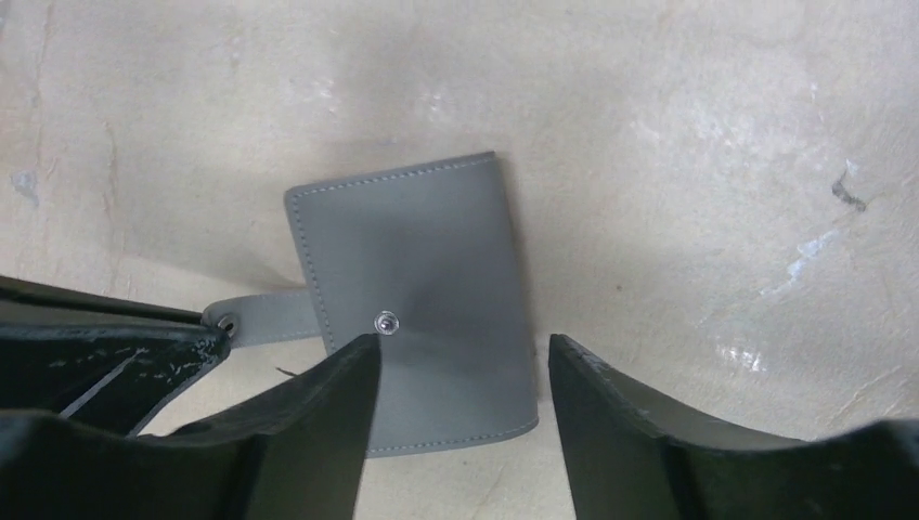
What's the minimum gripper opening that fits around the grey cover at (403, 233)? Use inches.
3.1 inches

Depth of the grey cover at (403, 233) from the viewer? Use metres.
0.169 metres

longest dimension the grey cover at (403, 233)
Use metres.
0.109 metres

